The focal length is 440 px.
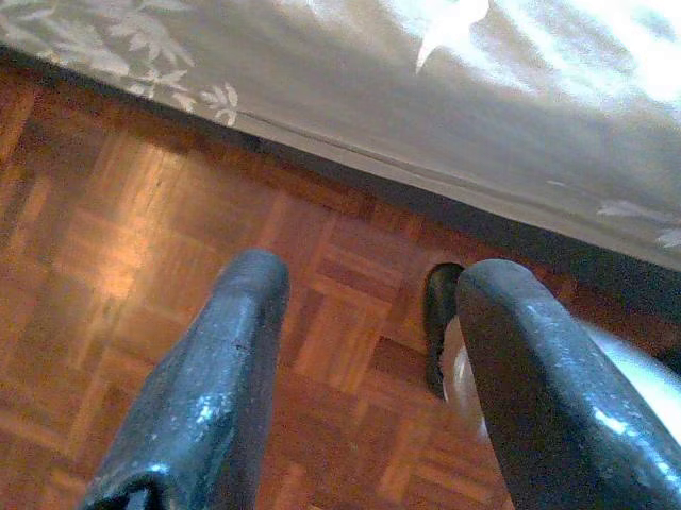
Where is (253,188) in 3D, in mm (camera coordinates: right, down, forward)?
(-142, -106, 670)

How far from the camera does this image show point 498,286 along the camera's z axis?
8.8 centimetres

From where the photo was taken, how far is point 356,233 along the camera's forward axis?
668 mm

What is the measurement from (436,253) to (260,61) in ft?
1.403

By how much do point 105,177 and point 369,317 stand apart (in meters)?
0.475

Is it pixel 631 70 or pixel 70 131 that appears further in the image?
pixel 70 131

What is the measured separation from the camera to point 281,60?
304mm

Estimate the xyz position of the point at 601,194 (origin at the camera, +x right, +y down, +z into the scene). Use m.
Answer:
(0.191, -0.046, 0.316)

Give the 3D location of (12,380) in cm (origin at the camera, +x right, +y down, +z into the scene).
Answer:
(-53.9, 20.1, 68.9)

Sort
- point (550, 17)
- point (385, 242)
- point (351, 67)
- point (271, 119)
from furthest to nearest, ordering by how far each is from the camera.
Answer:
1. point (385, 242)
2. point (271, 119)
3. point (351, 67)
4. point (550, 17)

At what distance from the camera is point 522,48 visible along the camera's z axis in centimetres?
23.8

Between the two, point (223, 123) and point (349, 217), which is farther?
point (349, 217)

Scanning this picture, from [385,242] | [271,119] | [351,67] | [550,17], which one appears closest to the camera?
[550,17]

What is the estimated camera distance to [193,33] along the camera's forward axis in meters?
0.315

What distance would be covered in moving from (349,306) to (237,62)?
420 mm

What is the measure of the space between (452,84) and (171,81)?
0.289 meters

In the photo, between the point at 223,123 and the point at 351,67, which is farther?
the point at 223,123

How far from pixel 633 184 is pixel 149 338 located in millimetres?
665

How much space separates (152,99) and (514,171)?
1.272ft

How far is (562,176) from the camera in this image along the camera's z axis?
0.313 m

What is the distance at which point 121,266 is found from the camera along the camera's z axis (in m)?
0.681

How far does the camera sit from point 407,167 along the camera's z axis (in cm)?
38.7

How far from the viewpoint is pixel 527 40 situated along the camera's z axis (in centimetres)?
23.6
